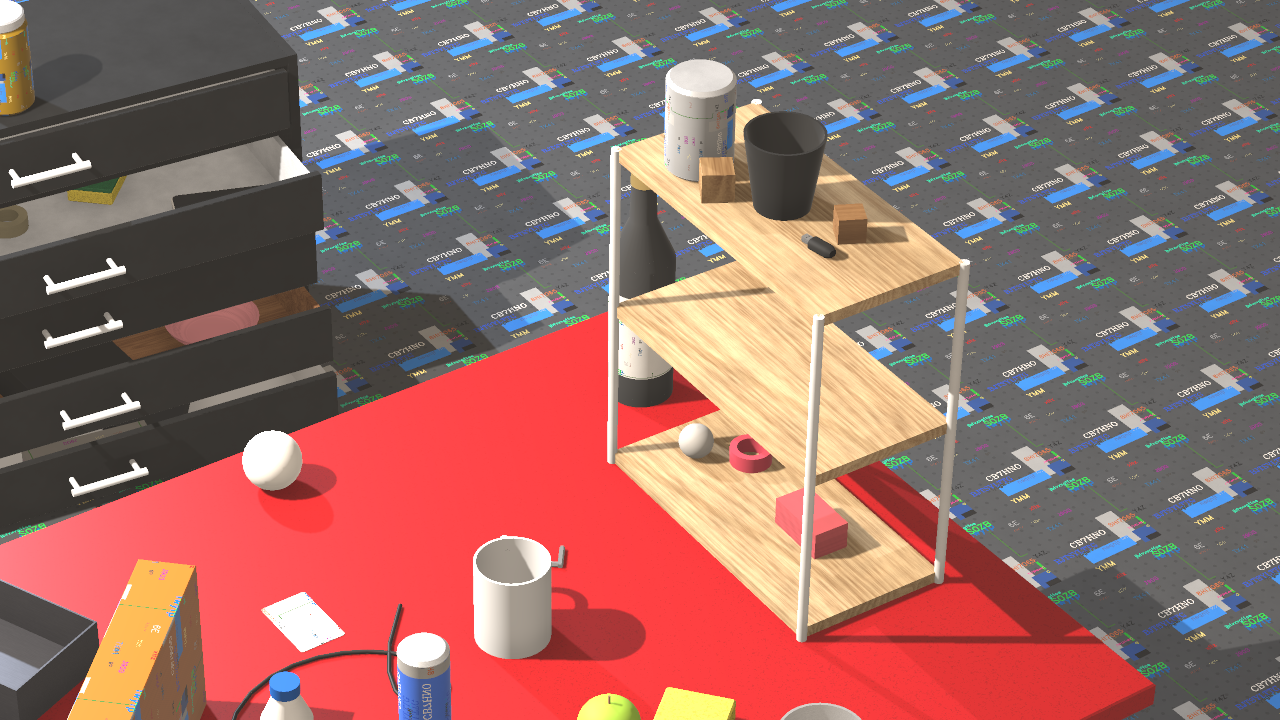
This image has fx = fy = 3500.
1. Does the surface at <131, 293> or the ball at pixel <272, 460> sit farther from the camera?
The surface at <131, 293>
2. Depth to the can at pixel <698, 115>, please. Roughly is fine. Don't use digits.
Three hundred sixty-two centimetres
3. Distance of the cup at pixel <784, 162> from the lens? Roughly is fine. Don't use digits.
Three hundred fifty-six centimetres
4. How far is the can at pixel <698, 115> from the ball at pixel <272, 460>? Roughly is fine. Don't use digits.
Sixty-four centimetres
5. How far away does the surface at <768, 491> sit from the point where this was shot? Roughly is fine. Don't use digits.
Three hundred ninety centimetres
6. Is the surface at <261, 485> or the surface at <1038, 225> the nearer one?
The surface at <261, 485>
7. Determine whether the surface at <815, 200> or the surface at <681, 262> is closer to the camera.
The surface at <815, 200>
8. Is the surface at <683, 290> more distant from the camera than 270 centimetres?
Yes
